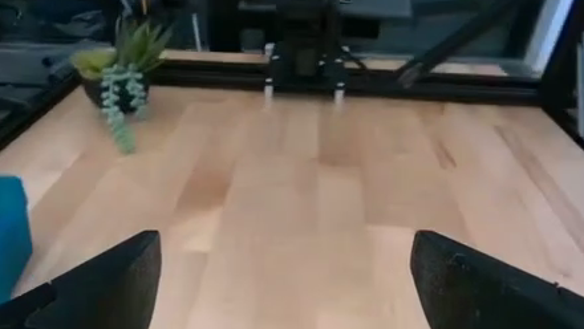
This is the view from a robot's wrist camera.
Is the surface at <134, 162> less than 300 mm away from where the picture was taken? No.
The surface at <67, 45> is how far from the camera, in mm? 3102 mm.
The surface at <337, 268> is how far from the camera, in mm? 364 mm.
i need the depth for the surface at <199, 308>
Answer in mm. 317 mm.
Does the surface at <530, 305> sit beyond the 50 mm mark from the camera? Yes.
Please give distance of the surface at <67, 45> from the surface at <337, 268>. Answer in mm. 3390 mm.
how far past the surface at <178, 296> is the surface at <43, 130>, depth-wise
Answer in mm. 207 mm.
